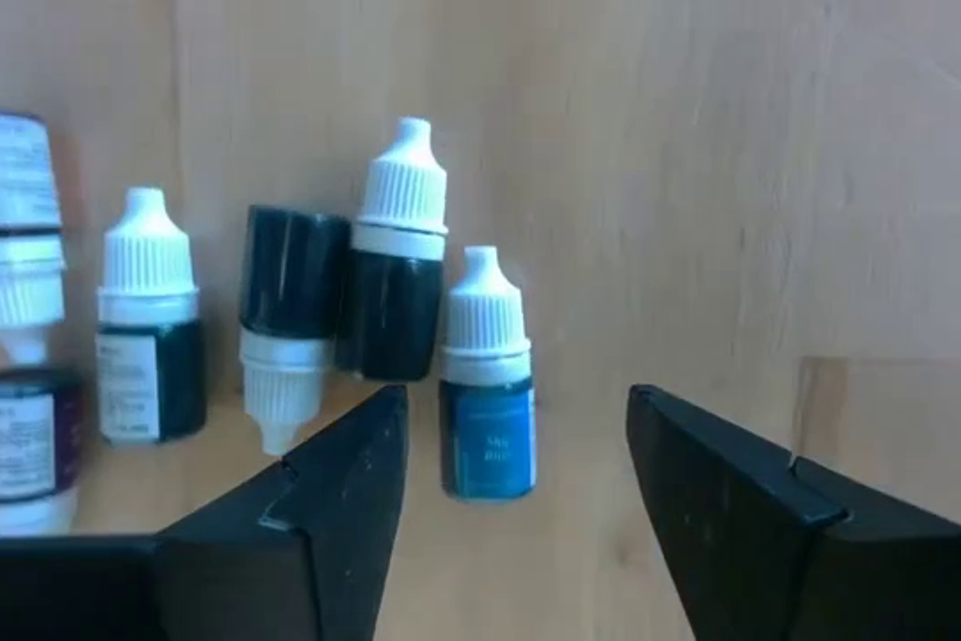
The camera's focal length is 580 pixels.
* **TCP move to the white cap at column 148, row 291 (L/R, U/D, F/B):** 0.069 m to the left; 0.024 m up; 0.003 m forward.
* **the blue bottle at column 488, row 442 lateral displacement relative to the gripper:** 0.008 m to the left.
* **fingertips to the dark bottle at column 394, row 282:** 0.036 m.
